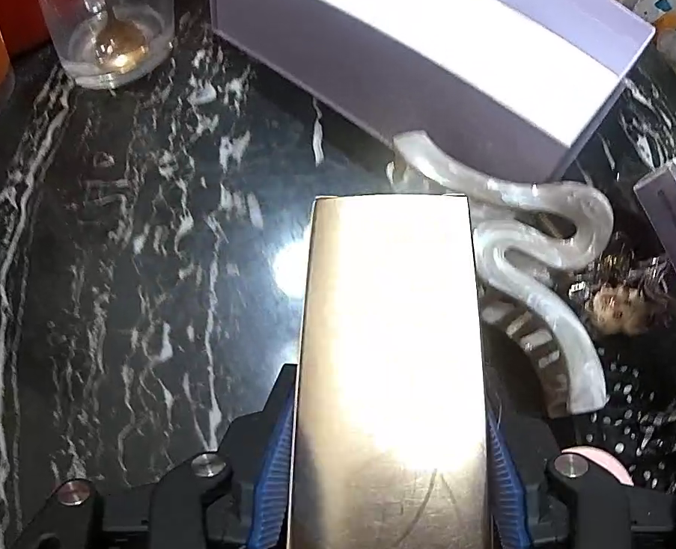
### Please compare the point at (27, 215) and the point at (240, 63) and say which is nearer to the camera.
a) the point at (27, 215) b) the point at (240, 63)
a) the point at (27, 215)

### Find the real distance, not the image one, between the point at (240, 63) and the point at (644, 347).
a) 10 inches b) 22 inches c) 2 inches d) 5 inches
a) 10 inches

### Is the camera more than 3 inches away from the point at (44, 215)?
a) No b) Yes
b) Yes

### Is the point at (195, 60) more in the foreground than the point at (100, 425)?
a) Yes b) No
b) No

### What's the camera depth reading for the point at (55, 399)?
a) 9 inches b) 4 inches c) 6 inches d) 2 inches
c) 6 inches

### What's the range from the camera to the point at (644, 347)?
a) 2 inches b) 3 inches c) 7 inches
c) 7 inches

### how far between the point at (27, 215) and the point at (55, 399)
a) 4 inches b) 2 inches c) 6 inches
a) 4 inches

